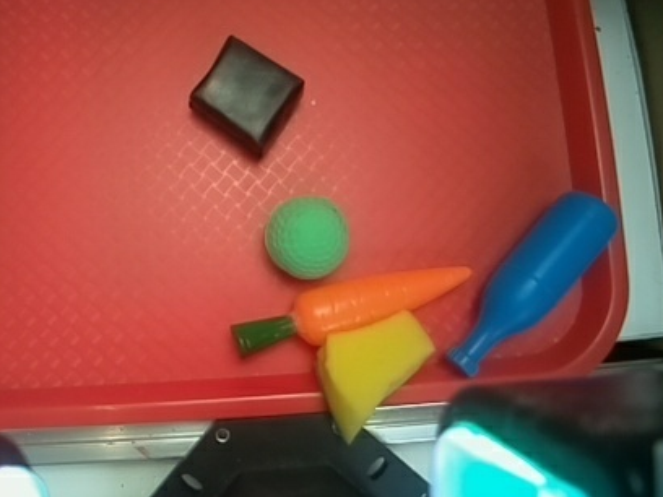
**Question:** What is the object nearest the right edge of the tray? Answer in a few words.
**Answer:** A blue toy bottle

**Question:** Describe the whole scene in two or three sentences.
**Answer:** A red tray with a textured surface holds a dark square-shaped object, a green ball, an orange carrot, a yellow wedge and a blue bottle. The yellow wedge rests against the carrot and sticks out over the tray's edge. Parts of black equipment, one with a bright teal glow, show along the bottom of the picture.

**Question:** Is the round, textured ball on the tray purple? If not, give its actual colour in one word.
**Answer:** Green

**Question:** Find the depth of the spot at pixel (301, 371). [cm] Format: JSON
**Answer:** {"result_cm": 30.3}

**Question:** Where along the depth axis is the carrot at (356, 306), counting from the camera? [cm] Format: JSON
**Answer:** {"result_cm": 28.9}

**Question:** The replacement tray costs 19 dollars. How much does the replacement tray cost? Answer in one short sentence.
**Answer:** The replacement tray costs 19 dollars.

